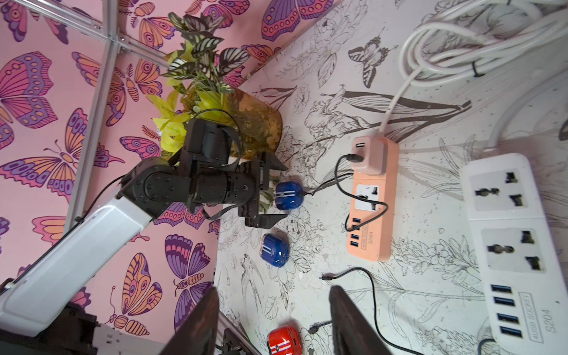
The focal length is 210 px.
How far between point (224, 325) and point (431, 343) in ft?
1.758

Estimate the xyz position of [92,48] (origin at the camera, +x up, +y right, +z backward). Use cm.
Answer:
(35.4, -56.5, -60.5)

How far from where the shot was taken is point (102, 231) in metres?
0.258

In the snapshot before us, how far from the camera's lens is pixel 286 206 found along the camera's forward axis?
444 millimetres

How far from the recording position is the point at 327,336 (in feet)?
1.179

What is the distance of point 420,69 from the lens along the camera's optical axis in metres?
0.296

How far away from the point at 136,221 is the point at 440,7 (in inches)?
19.32

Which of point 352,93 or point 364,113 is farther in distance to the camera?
point 352,93

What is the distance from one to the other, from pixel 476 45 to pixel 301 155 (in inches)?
11.79

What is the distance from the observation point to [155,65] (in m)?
0.712

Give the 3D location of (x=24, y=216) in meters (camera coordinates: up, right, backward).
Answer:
(-0.092, -0.653, -0.507)

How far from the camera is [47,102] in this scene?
1.774 feet

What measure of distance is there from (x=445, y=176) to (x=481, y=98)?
88 mm

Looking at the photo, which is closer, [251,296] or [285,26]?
[251,296]

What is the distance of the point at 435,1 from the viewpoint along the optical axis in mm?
312

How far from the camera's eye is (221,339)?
605 mm

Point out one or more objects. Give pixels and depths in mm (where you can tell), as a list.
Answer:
- table (419, 280): 275 mm
- orange power strip (382, 236): 291 mm
- pink adapter (369, 154): 269 mm
- black cable (337, 175)
- white power strip (510, 242): 202 mm

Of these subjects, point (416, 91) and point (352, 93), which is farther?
point (352, 93)
